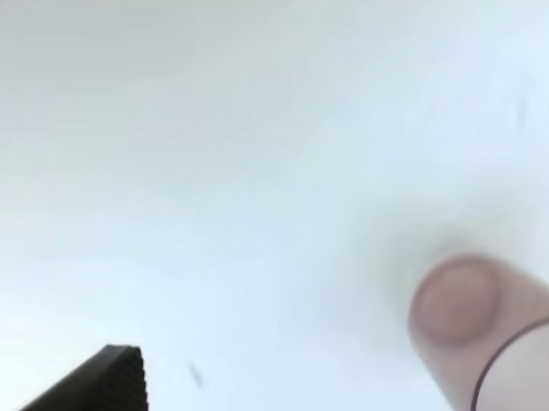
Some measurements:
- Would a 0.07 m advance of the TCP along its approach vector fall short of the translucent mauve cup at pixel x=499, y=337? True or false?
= True.
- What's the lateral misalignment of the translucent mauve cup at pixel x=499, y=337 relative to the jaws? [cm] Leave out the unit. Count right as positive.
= 5.5
